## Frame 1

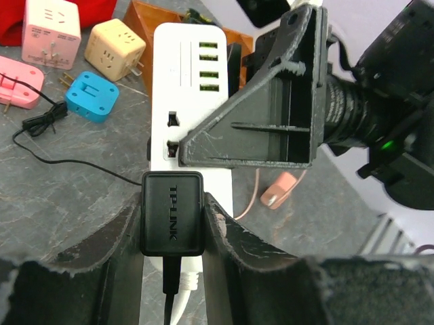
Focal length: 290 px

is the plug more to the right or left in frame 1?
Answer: left
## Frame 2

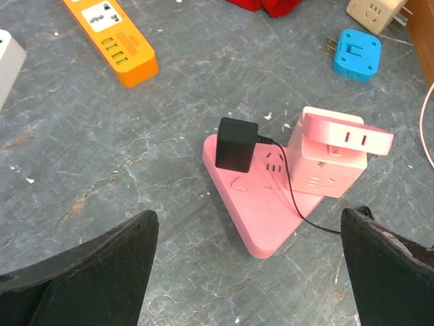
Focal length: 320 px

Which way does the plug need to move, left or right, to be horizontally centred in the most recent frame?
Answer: left
